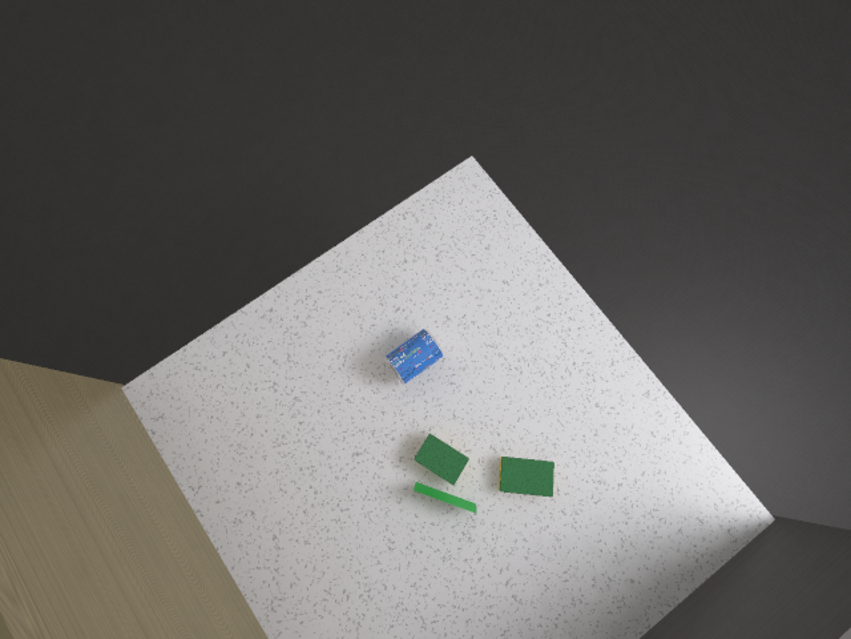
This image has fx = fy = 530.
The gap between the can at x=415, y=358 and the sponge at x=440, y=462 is 11.4 cm.
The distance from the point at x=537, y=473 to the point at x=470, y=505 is 15.4 cm.
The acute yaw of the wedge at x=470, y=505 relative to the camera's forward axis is 71 deg.
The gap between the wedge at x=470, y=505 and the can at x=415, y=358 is 20.3 cm.
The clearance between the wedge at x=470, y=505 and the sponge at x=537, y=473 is 5.4 cm.
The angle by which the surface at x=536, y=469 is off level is 0 deg.
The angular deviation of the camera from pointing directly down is 14 deg.
